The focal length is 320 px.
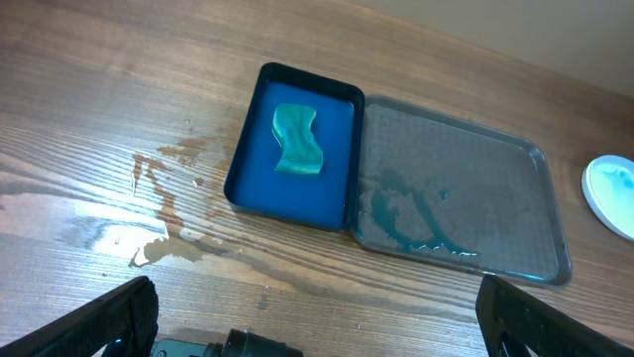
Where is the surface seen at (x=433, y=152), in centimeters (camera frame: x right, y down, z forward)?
(21.5, -5.0, 59.5)

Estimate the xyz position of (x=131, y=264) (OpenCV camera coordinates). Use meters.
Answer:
(-0.232, 0.106, 0.398)

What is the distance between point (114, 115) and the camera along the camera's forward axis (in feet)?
1.560

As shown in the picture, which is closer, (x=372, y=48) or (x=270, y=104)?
(x=270, y=104)

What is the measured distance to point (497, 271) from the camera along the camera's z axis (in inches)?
20.42

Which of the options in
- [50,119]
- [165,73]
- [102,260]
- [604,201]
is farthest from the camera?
[604,201]

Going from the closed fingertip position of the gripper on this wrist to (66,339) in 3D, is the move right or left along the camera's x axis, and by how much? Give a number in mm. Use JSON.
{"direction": "left", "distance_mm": 49}

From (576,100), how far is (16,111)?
3.686 feet

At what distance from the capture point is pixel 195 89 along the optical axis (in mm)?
531

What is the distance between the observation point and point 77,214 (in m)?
0.406

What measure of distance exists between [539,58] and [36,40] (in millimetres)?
1047

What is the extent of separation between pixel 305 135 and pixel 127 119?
26.8cm

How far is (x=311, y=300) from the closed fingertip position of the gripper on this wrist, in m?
0.360

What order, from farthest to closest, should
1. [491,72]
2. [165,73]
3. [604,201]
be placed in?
1. [491,72]
2. [604,201]
3. [165,73]

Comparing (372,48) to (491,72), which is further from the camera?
(491,72)

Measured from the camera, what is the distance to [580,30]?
0.721 metres

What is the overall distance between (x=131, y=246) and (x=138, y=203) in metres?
0.058

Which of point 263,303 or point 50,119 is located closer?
point 263,303

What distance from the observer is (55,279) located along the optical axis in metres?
0.372

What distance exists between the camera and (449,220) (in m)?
0.538

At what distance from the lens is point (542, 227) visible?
0.581 meters

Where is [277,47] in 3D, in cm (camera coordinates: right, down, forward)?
(-7.6, -25.6, 62.1)

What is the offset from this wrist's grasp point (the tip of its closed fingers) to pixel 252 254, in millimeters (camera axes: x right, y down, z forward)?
(-88, 69, 344)

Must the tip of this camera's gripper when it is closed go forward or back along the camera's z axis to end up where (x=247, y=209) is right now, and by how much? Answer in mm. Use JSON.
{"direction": "forward", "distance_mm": 351}

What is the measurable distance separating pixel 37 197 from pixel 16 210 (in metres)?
0.024

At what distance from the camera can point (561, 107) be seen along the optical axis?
0.763 meters

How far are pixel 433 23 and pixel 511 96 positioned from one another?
0.250 meters
